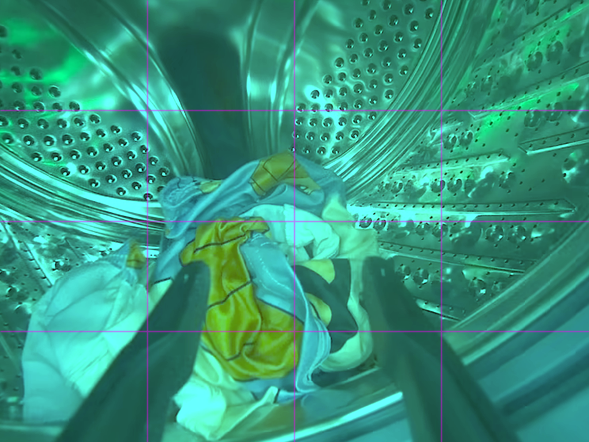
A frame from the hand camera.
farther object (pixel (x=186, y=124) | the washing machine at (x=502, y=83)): pixel (x=186, y=124)
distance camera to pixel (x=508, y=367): 15 cm
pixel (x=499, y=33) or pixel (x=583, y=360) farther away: pixel (x=499, y=33)
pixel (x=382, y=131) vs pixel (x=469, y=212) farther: pixel (x=382, y=131)
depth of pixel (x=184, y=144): 38 cm
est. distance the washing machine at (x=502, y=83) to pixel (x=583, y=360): 26 cm
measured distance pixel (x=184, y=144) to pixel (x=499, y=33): 30 cm
